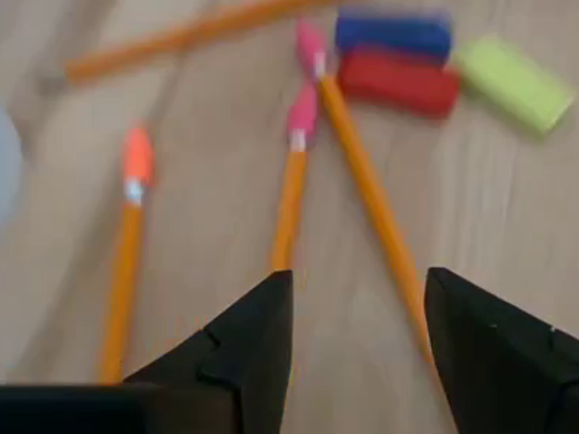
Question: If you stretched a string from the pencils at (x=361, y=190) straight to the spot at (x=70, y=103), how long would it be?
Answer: 13.0 cm

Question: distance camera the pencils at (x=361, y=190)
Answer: 17.2 cm

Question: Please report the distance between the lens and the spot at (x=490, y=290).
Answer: 15.5 cm

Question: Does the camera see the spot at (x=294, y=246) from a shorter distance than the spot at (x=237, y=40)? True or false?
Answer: True

